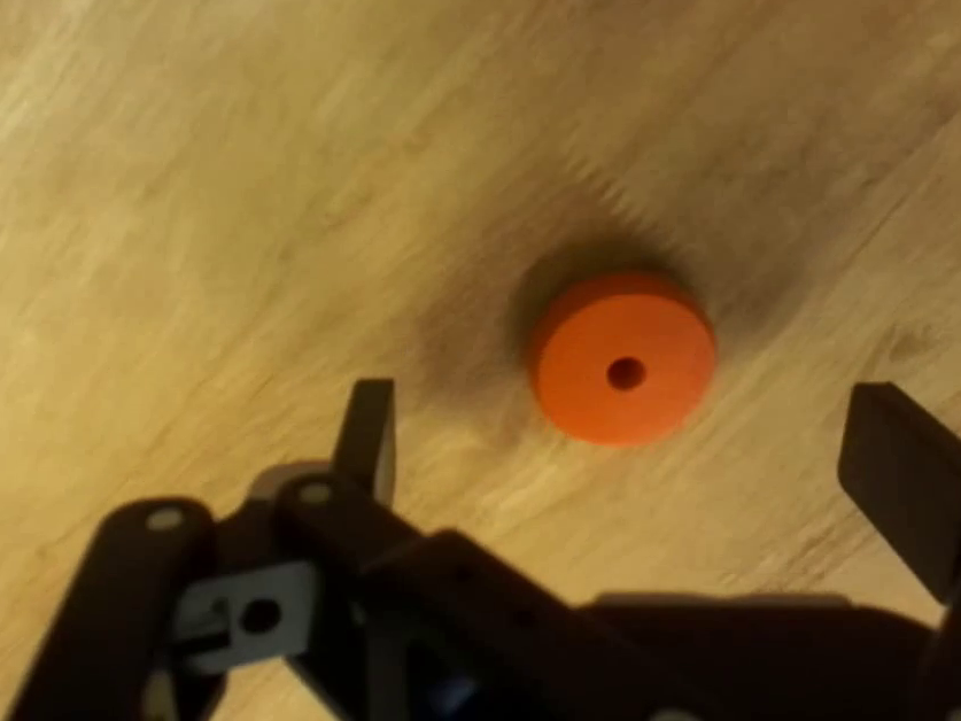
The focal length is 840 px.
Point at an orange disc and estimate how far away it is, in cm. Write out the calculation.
Location: (622, 351)
Opposite edges: (529, 359), (715, 359)
Apparent size = 715 − 529 = 186 px
Real size ≈ 3.6 cm
Distance = focal length × real size / apparent size = 840 × 3.6 / 186 = 16.3 cm
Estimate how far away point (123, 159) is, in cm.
15.4
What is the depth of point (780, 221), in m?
0.163
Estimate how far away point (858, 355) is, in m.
0.177
